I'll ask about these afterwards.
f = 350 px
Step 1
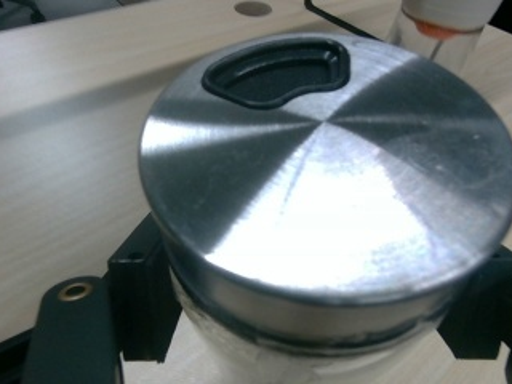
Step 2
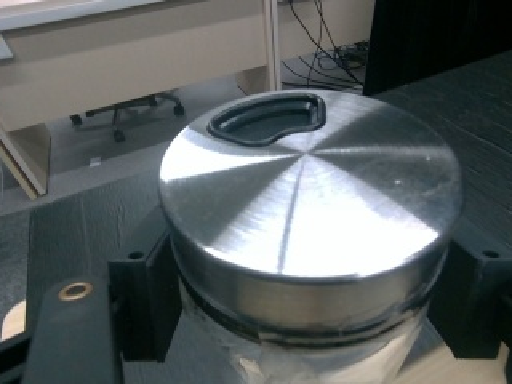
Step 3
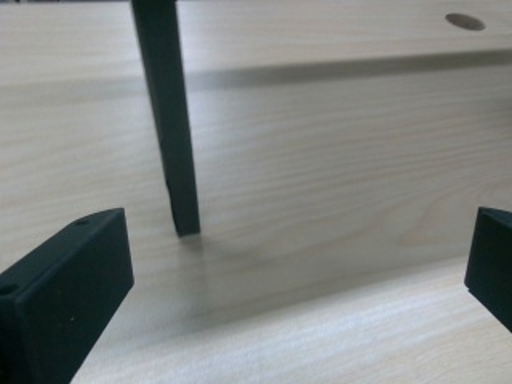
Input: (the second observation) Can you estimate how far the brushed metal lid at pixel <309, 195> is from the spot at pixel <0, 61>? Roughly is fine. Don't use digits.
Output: one hundred eighty-five centimetres
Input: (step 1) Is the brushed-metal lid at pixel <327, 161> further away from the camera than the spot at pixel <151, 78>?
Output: no
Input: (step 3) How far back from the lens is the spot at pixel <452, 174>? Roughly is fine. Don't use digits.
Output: twenty-nine centimetres
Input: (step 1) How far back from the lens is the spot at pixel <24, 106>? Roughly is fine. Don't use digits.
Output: thirty-five centimetres
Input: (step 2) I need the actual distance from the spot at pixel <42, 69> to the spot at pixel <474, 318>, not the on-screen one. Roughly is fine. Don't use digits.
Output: one hundred eighty-six centimetres
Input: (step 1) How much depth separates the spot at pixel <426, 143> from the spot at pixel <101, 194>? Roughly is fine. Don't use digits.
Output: twenty-two centimetres
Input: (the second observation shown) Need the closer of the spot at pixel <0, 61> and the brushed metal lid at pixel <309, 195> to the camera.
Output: the brushed metal lid at pixel <309, 195>
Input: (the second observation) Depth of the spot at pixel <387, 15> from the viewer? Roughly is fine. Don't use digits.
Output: one hundred forty-eight centimetres
